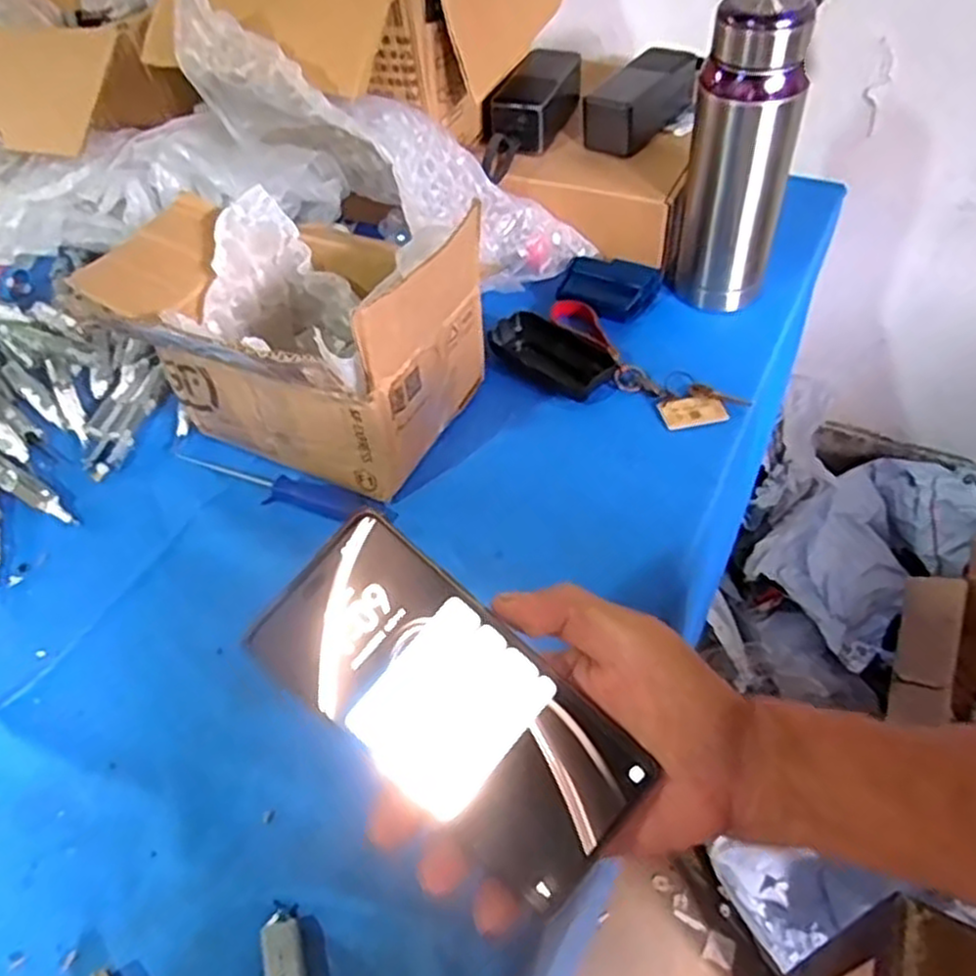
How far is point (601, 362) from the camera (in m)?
0.632
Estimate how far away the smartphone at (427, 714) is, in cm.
31.4
